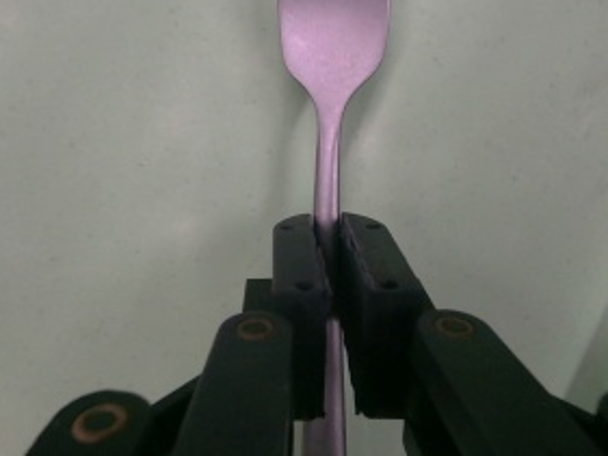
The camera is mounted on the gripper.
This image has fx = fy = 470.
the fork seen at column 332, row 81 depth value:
4 in.
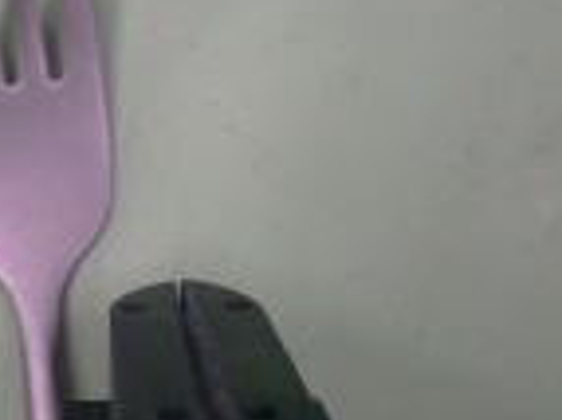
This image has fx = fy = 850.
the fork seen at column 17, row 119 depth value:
4 in.
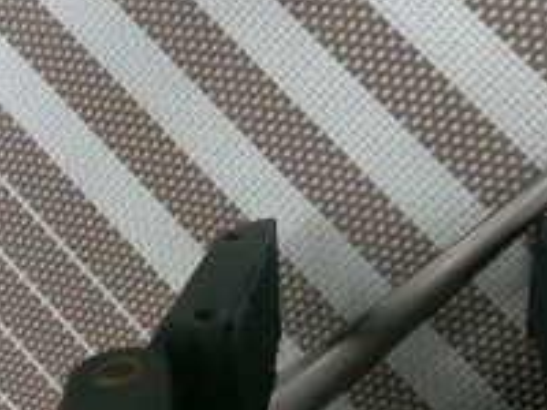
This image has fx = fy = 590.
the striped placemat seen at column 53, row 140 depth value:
5 in.
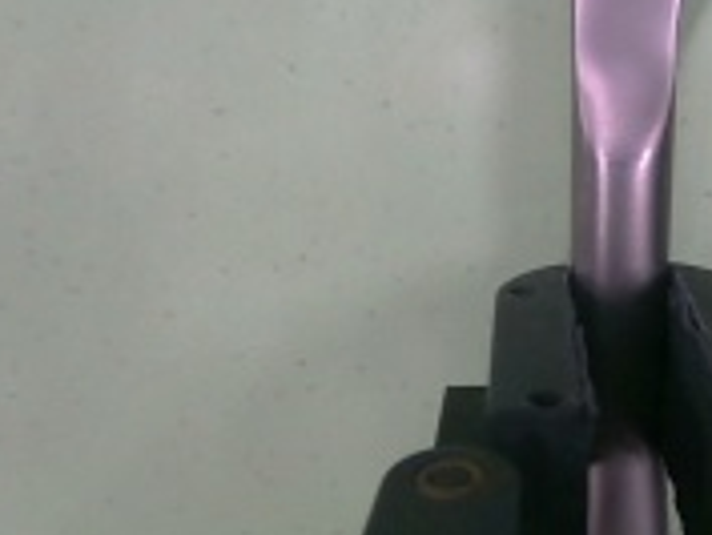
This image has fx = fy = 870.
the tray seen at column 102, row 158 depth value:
5 in.
